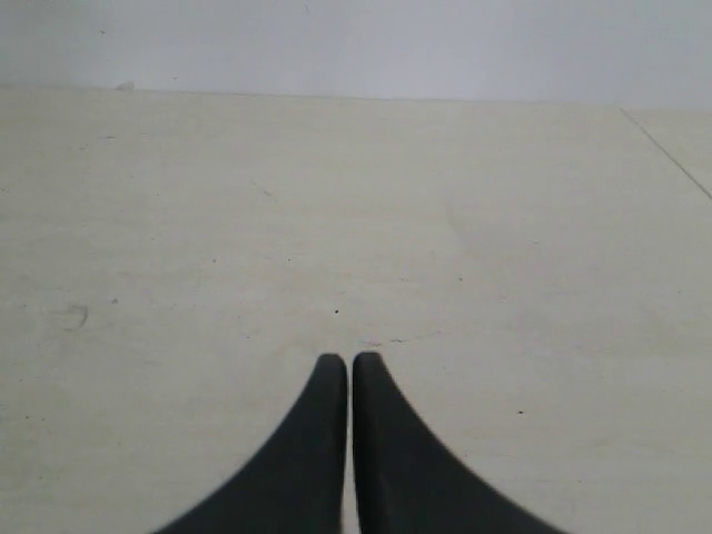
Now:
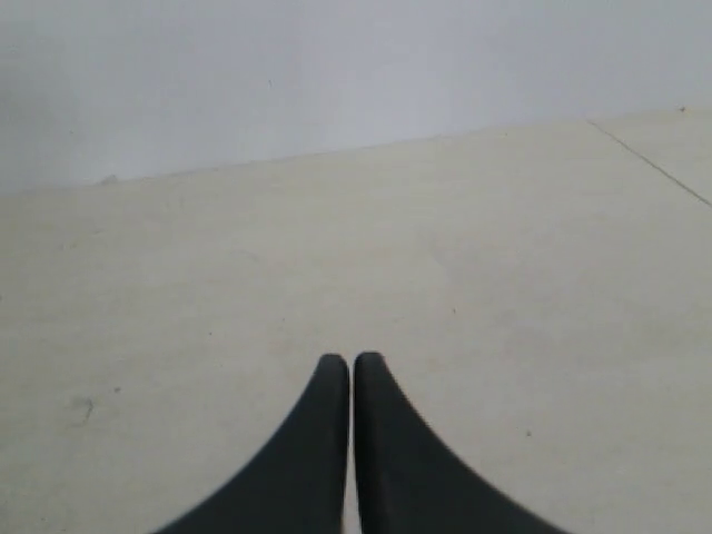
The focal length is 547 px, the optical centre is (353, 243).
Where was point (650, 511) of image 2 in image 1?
[634, 507]
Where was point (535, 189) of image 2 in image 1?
[562, 172]
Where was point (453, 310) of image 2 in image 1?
[463, 280]
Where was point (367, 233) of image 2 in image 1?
[386, 187]
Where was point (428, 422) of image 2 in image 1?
[425, 385]
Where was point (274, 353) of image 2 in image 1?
[278, 292]
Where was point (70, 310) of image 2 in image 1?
[73, 214]
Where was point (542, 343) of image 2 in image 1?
[549, 327]
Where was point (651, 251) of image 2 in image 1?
[670, 255]
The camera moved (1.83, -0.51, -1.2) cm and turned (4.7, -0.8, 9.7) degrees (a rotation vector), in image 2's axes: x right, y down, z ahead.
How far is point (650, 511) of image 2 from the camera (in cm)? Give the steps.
In image 1: (634, 507)
Lens distortion: small
Without the rotation = (634, 507) rotated by (-4.7, 0.8, -9.7) degrees = (702, 511)
Disparity in x = 702 - 650 = 52 px
Pixels from centre = 702 - 353 = 349 px
Depth = (focal length · move right - pixels from centre · move ahead) / disparity = (547 · 1.83 - 349 · (-1.2)) / 52 = (1001.01 - (-418.8)) / 52 = 1419.81 / 52 = 27.3 cm
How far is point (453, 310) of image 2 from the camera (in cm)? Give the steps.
In image 1: (463, 280)
Lens distortion: small
Without the rotation = (463, 280) rotated by (-4.7, 0.8, -9.7) degrees = (480, 305)
Disparity in x = 480 - 453 = 27 px
Pixels from centre = 480 - 353 = 127 px
Depth = (focal length · move right - pixels from centre · move ahead) / disparity = (547 · 1.83 - 127 · (-1.2)) / 27 = (1001.01 - (-152.4)) / 27 = 1153.41 / 27 = 42.7 cm
